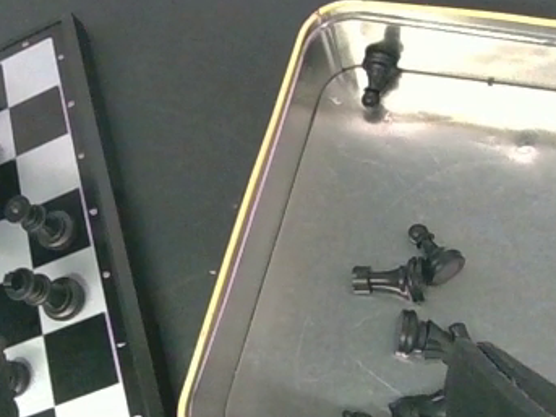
Seen from the camera, the tin seen at x=247, y=237 lies at a depth of 24.3 cm.
Measured from the camera, the spot at x=451, y=111 is 28.4 cm away.
The straight-line distance between the spot at x=315, y=78 and the tin seen at x=247, y=237 is 8.2 cm.
The 3D distance between the spot at x=86, y=177 and the spot at x=33, y=359 comes to 8.6 cm.
